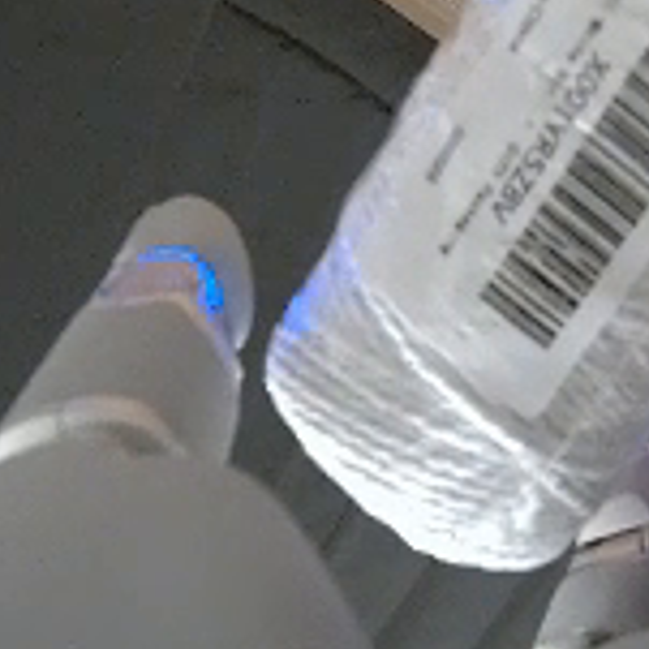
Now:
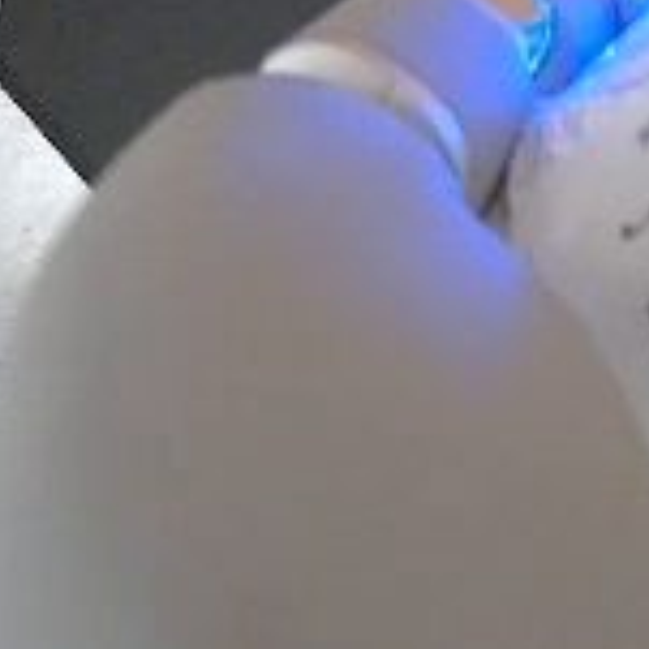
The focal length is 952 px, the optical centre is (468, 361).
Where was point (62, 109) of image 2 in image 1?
out of view
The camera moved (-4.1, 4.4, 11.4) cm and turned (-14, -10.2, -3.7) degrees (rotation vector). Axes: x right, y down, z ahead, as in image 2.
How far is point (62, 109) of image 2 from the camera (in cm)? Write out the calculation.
In image 1: out of view, so can't triangulate
Depth by eye ≈ 121.9 cm
